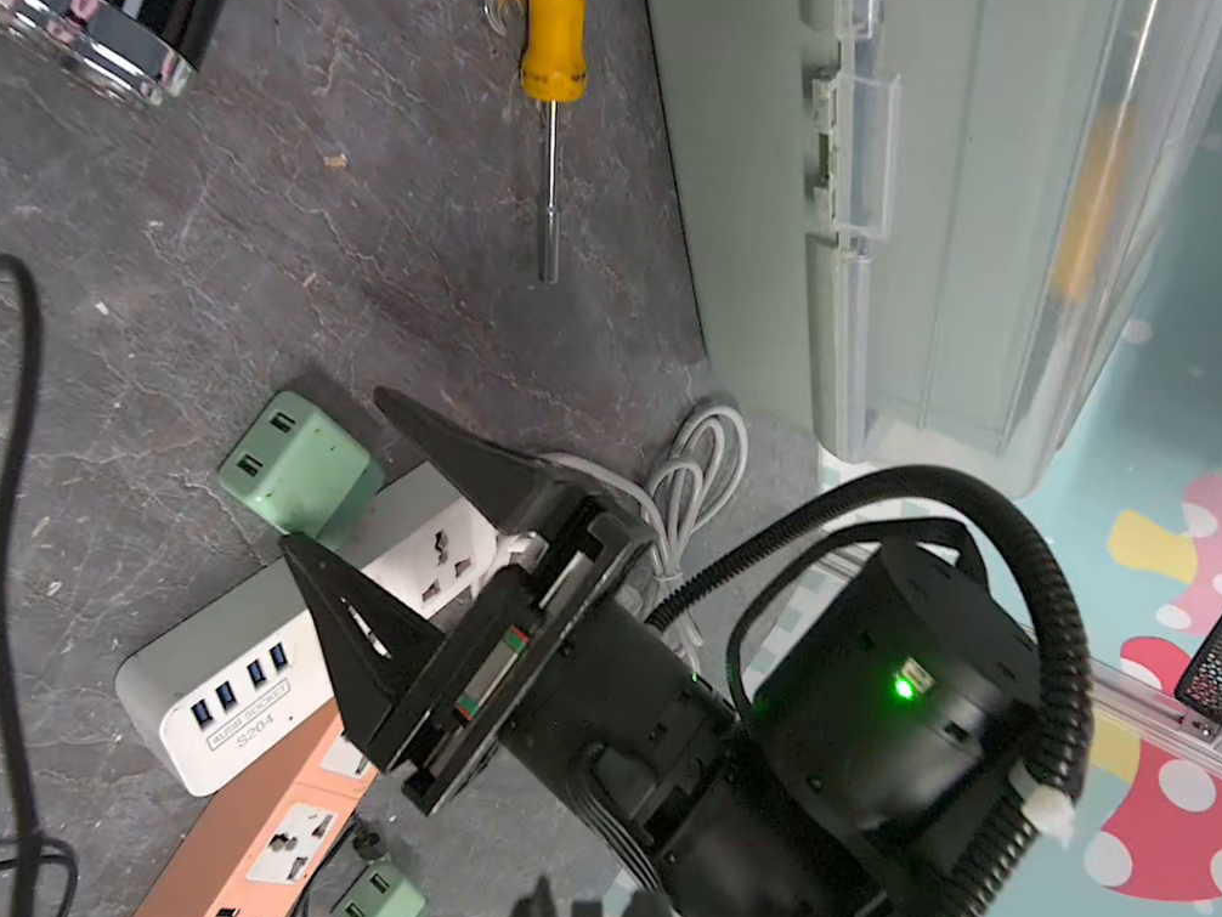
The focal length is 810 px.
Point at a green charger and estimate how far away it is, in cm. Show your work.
Location: (296, 468)
Edge pixels: (247, 430), (358, 515)
Span in pixels = sqrt((358 - 247)**2 + (515 - 430)**2) = 140 px
Actual span ~ 5.0 cm
Distance = focal length * actual span / span in pixels = 810 * 5.0 / 140 = 28.9 cm
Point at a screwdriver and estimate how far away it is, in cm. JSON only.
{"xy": [555, 52], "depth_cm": 31.3}
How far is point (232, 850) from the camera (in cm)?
33.3
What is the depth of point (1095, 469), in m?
0.69
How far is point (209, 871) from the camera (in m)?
0.33
